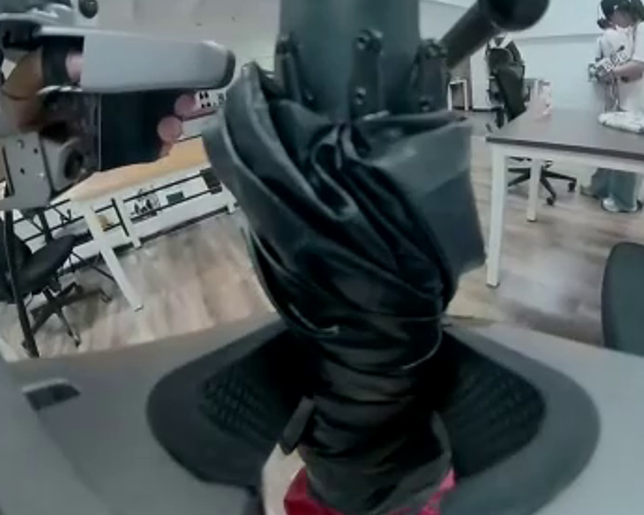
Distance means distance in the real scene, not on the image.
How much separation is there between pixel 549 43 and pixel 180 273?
5768mm

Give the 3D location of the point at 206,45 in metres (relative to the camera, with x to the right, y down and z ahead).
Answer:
(-0.063, -0.100, 0.111)

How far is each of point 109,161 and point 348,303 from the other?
0.19 metres

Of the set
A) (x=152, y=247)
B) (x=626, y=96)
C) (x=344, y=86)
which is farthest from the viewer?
(x=152, y=247)

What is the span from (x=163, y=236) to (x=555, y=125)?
10.274 feet

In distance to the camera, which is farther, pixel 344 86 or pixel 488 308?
pixel 488 308

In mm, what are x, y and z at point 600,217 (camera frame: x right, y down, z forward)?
(1891, -142, 1377)

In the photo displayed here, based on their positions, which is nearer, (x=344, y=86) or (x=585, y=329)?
(x=344, y=86)

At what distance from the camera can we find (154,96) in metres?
0.14

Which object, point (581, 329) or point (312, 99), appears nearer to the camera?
point (312, 99)

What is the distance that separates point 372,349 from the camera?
0.310ft

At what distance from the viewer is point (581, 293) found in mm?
1054

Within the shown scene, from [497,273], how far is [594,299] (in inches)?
19.79

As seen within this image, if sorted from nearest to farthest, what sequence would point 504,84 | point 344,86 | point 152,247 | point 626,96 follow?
point 344,86 < point 626,96 < point 504,84 < point 152,247

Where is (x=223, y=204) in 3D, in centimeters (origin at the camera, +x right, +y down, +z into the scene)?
(-102.3, -50.9, 283.2)

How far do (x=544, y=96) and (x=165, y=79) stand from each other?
5.202 ft

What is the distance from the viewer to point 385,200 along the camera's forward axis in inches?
2.74

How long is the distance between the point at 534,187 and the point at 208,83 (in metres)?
1.98

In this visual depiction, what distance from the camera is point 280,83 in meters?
0.07

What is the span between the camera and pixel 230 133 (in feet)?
0.23

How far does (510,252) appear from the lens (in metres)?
1.43

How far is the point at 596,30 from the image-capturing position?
1.95 meters

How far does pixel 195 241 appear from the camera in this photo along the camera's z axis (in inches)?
96.13
